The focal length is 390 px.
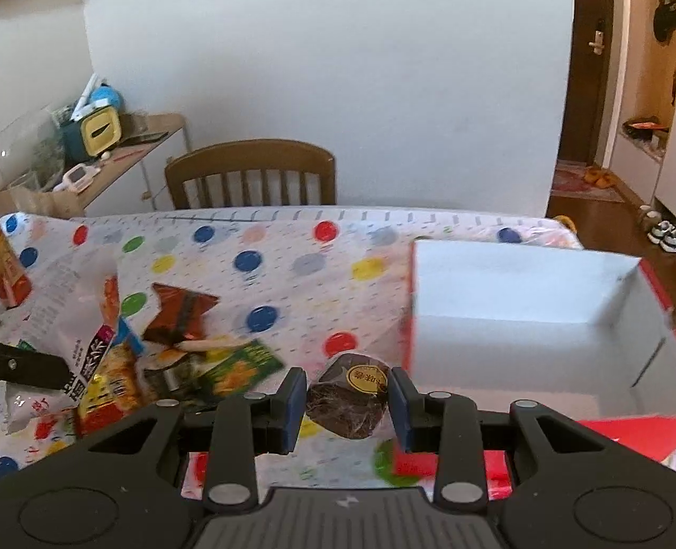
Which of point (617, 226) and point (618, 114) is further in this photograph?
point (618, 114)

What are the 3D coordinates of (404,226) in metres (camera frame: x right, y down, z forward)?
(0.104, -0.076, 0.612)

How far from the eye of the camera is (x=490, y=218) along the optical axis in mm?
619

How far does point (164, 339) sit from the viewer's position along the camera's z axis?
1.344 ft

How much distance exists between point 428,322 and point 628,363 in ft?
0.81

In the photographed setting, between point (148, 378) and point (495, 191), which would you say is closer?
point (148, 378)

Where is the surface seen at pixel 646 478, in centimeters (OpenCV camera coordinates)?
(5.5, 3.6, 4.7)

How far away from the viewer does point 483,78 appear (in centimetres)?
104.4

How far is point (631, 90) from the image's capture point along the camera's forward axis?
199.9cm

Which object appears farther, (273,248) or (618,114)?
(618,114)

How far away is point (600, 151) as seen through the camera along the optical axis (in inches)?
94.57

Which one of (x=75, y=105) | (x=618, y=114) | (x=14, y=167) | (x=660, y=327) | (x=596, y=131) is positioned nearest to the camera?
(x=660, y=327)

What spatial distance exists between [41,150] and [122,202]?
31.4 centimetres

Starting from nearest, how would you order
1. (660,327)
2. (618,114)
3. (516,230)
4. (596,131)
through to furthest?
1. (660,327)
2. (516,230)
3. (618,114)
4. (596,131)

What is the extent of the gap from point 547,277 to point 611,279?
0.08m

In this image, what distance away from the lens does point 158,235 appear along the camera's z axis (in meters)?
0.65

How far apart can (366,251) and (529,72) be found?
916mm

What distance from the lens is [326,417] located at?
13.9cm

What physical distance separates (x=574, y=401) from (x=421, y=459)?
0.19 meters

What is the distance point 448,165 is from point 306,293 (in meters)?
0.92

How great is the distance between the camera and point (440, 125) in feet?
3.80

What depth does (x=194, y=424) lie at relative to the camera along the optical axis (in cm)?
8.3

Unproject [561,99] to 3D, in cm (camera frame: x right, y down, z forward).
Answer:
(71.4, -56.7, 103.8)
